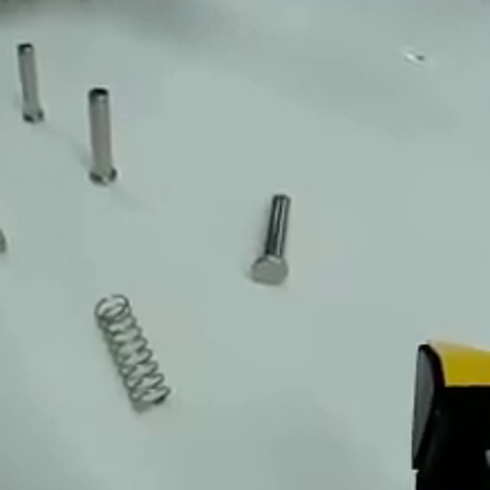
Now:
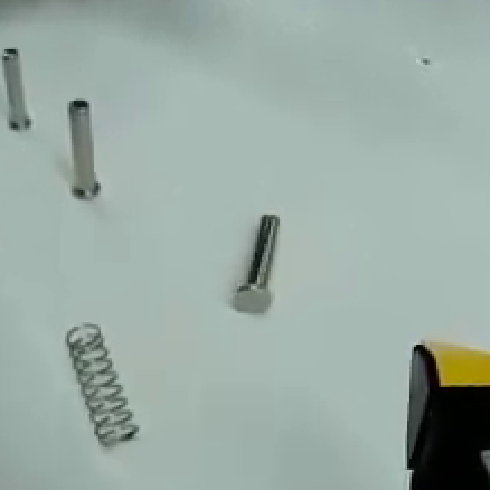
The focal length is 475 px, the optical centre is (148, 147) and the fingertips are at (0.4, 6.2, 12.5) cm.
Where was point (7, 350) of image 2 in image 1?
[35, 325]
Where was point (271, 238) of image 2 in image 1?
[284, 216]
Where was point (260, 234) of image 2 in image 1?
[273, 212]
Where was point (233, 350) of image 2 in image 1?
[253, 320]
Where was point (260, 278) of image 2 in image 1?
[277, 251]
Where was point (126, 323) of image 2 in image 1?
[150, 296]
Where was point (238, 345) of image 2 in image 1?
[257, 316]
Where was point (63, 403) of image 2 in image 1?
[90, 378]
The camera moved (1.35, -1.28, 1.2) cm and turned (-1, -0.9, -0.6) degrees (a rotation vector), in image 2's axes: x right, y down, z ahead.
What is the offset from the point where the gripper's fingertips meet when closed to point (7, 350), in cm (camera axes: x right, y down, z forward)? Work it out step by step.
Same point in image 1: (35, 325)
Lens distortion: too large to triangulate
Depth: about 18.5 cm
Right of the camera: about -6.0 cm
Down from the camera: about 8.8 cm
Offset = (right, down, depth) - fingertips = (-6.0, 8.8, 18.5) - (0.4, 6.2, 12.5) = (-6.4, 2.6, 6.0) cm
Would the fingertips close on that exact spot? no
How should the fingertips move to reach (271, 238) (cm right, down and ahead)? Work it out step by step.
Same point in image 1: (284, 216)
Lens distortion: small
Corrected for the turn = (284, 216) rotated by (1, 0.9, 0.6) degrees = (291, 209)
Parallax in y = 209 - 238 = -29 px
Pixels from centre = 209 - 147 = 62 px
Depth = (focal length * move down - pixels from centre * move ahead) / parallax = (475 * (-1.28) - 62 * 1.2) / (-29) = (-608 - 74.4) / (-29) = -682.4 / (-29) = 23.5 cm
Right of the camera: about 6.4 cm
Down from the camera: about 4.7 cm
Offset = (right, down, depth) - fingertips = (6.4, 4.7, 23.5) - (0.4, 6.2, 12.5) = (6.0, -1.5, 11.0) cm
Would the fingertips close on that exact spot? no
